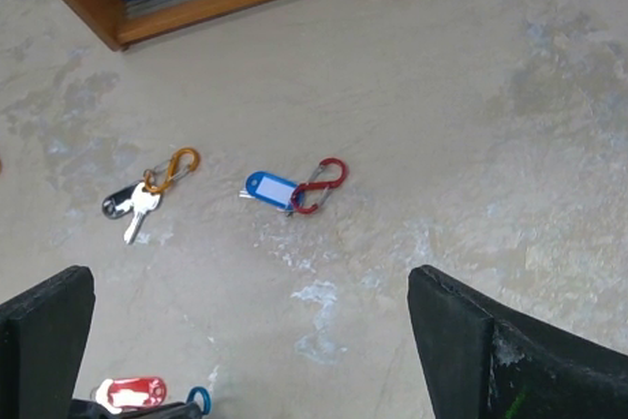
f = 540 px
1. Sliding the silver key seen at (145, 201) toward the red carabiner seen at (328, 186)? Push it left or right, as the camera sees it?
right
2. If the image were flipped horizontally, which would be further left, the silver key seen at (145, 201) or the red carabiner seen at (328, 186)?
the red carabiner
